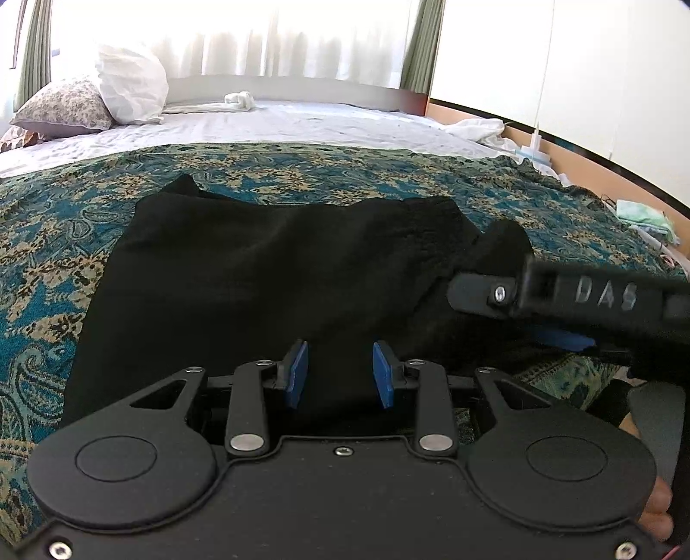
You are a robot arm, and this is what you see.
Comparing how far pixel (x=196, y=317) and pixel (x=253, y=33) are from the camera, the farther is pixel (x=253, y=33).
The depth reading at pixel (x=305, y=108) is 127.6 cm.
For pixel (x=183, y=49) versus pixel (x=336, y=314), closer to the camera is pixel (x=336, y=314).
